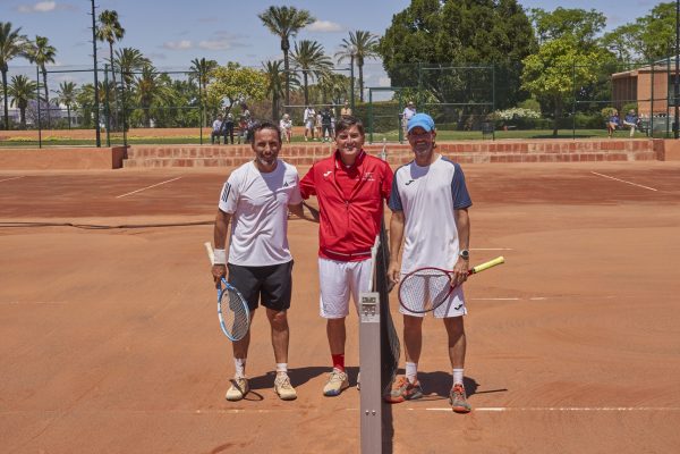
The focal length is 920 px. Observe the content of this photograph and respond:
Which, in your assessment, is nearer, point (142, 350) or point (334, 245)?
point (334, 245)

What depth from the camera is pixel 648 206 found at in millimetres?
17406

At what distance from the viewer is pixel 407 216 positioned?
575 centimetres

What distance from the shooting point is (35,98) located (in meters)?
34.2

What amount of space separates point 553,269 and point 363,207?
5.28 meters

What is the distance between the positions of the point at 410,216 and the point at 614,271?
17.8 feet

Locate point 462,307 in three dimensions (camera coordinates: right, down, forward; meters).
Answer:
(0.77, 0.50, 5.73)

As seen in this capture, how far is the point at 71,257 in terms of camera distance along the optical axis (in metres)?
12.1

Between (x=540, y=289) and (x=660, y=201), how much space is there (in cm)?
977

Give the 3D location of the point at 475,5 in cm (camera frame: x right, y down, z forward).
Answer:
(950, -1553, 6444)

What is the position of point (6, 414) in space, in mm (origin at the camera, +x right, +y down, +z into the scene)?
(-2122, 1193, 5844)

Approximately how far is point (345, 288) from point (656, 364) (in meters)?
2.46

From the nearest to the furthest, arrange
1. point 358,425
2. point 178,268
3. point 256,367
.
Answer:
point 358,425 < point 256,367 < point 178,268

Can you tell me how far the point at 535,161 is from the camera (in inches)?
1242

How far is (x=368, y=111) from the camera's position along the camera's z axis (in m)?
36.5

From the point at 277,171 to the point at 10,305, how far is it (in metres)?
4.34

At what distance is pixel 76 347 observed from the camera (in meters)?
7.50

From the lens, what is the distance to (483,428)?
5441 millimetres

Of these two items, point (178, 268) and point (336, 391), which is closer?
point (336, 391)

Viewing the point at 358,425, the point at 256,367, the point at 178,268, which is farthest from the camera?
the point at 178,268

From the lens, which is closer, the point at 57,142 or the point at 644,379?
the point at 644,379

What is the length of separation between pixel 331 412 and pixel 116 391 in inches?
62.4

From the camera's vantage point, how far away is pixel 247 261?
6039mm
